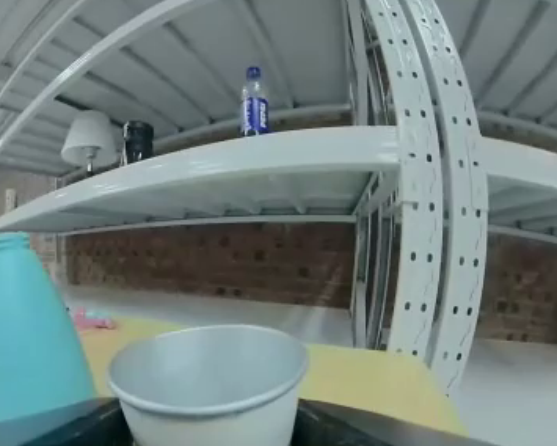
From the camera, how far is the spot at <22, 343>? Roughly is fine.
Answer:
Maybe 0.06 meters.
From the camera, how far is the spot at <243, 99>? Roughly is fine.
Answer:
Maybe 0.49 meters.
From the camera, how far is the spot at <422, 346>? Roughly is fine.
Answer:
Maybe 0.27 meters.
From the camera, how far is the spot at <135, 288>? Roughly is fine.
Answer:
Maybe 1.14 meters.
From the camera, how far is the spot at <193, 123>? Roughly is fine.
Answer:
Maybe 1.04 meters.
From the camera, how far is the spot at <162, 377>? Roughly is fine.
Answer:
Maybe 0.08 meters.
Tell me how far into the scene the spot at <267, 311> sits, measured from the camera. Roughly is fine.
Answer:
Its depth is about 0.79 meters.
